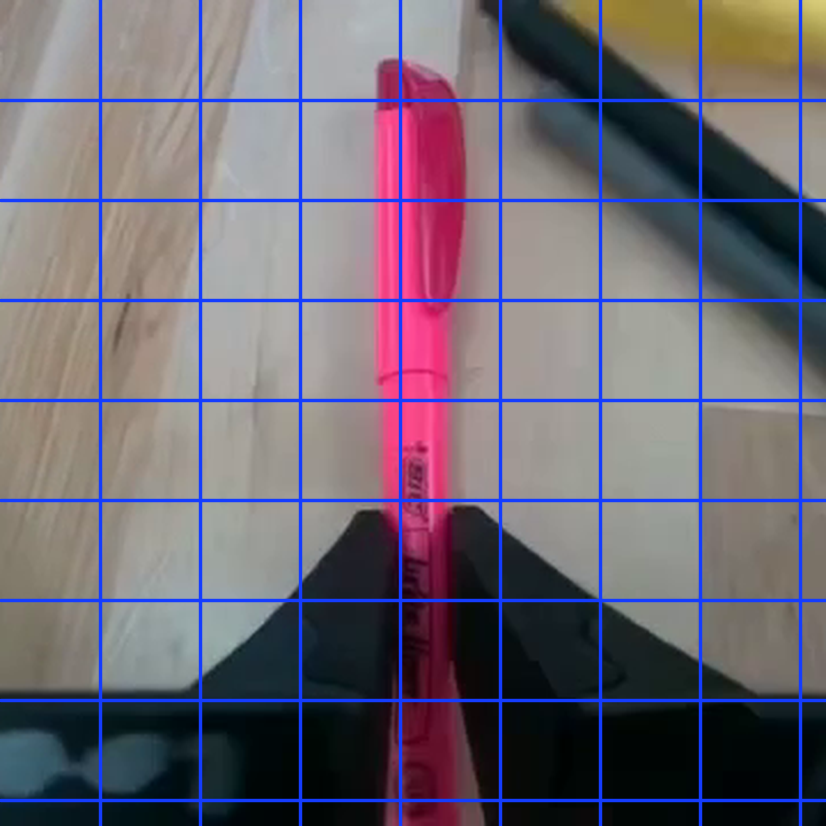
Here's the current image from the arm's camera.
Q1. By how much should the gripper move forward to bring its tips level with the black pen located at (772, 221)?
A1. 12 millimeters

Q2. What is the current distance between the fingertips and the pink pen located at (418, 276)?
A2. 40 millimeters

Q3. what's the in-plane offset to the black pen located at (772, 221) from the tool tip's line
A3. 48 millimeters right; 46 millimeters up

